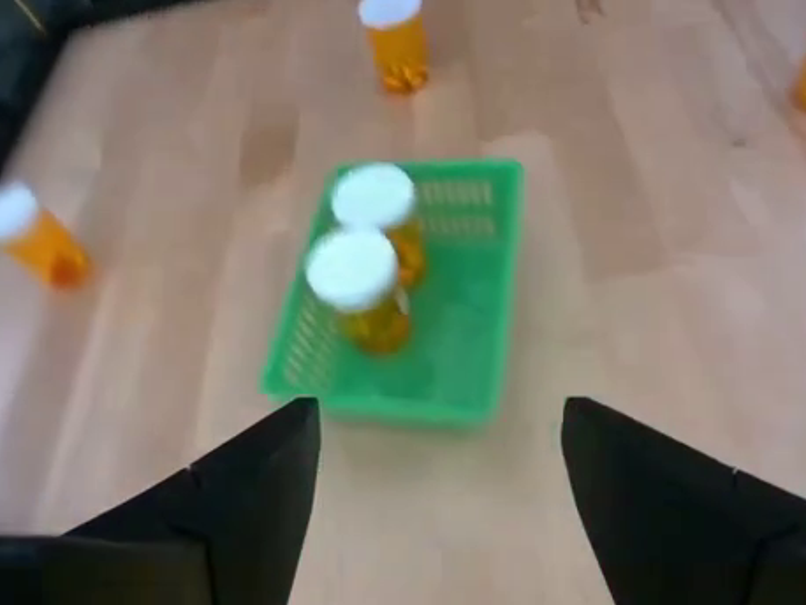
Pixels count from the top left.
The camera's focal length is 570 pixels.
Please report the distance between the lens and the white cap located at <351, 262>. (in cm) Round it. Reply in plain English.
In camera coordinates, the white cap located at <351, 262> has a depth of 29 cm.
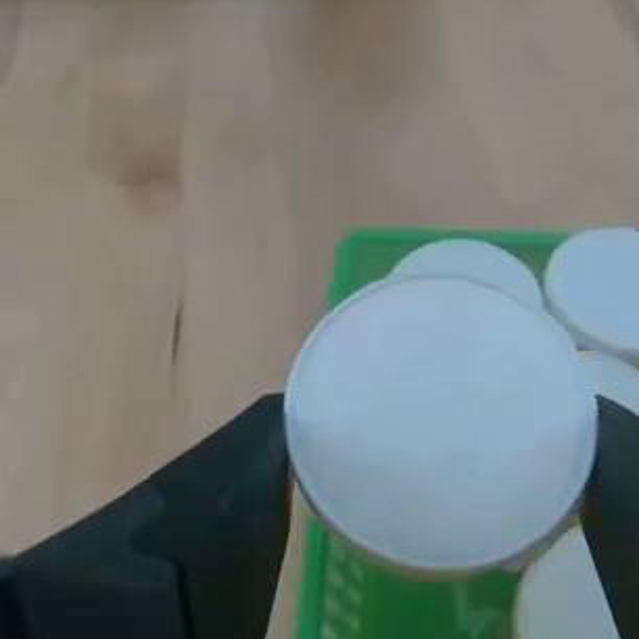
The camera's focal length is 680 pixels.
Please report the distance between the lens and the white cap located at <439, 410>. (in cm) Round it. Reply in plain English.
In camera coordinates, the white cap located at <439, 410> has a depth of 10 cm.
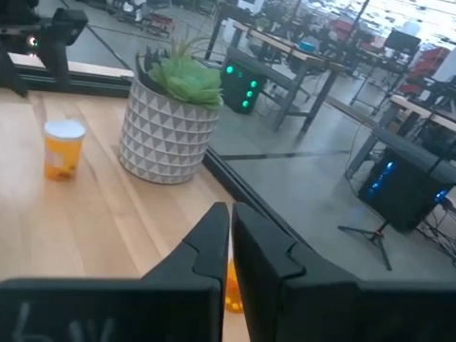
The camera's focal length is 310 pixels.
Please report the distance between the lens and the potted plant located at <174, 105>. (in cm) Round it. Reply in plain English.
In camera coordinates, the potted plant located at <174, 105> has a depth of 39 cm.
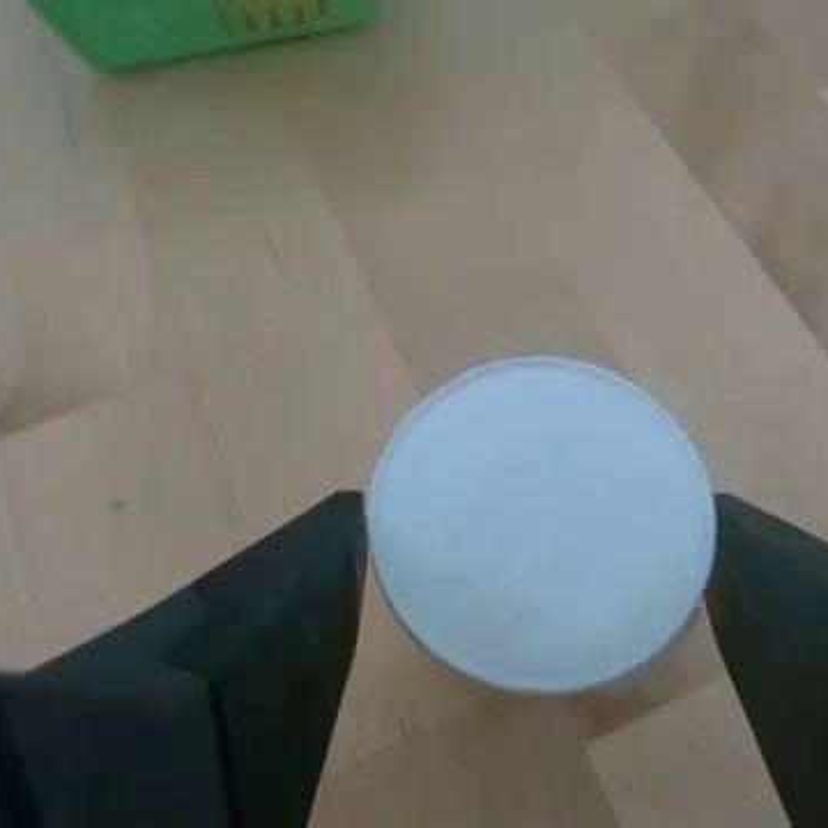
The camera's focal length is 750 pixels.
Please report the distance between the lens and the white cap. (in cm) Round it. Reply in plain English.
In camera coordinates, the white cap has a depth of 10 cm.
